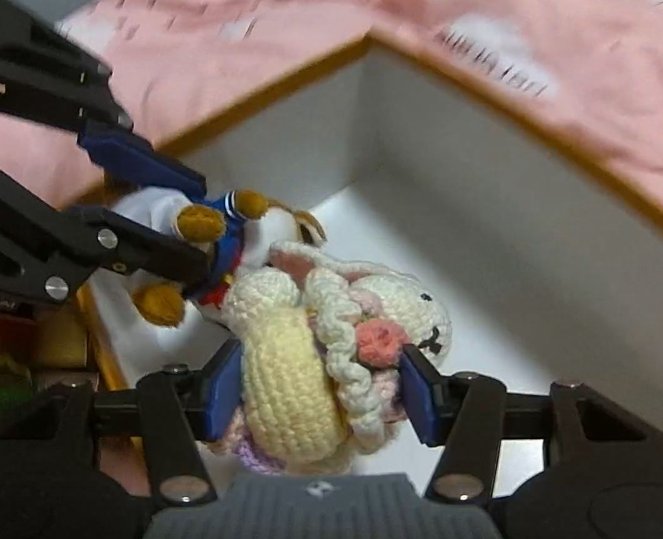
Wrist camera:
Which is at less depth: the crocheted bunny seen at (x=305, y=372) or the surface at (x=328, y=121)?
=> The crocheted bunny seen at (x=305, y=372)
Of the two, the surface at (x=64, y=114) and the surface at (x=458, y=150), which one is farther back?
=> The surface at (x=458, y=150)
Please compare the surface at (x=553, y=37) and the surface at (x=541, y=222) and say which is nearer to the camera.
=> The surface at (x=541, y=222)
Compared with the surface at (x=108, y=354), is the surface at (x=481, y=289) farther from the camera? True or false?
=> True
